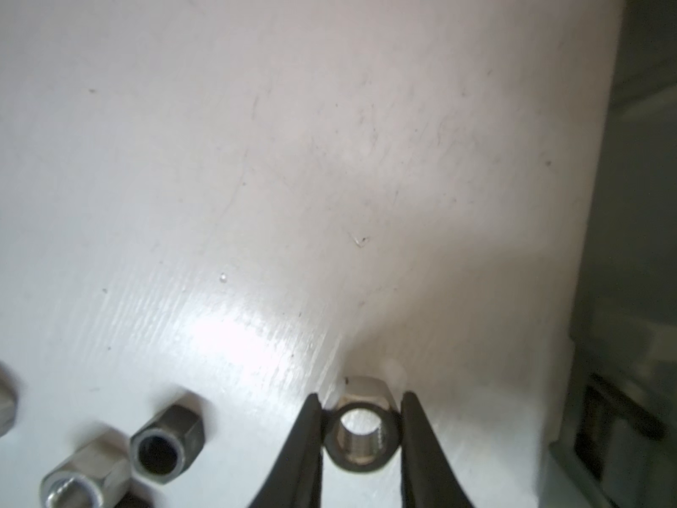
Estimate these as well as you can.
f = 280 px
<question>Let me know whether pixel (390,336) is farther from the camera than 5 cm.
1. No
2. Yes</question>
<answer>2</answer>
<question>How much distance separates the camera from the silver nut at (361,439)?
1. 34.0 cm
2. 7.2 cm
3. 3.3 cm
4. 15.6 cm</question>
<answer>2</answer>
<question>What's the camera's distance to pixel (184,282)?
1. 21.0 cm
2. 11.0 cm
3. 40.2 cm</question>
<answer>2</answer>
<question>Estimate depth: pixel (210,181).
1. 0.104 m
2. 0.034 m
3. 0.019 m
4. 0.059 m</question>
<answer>1</answer>
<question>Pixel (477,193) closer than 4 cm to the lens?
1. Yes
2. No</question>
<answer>2</answer>
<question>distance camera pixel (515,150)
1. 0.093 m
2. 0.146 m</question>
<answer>1</answer>
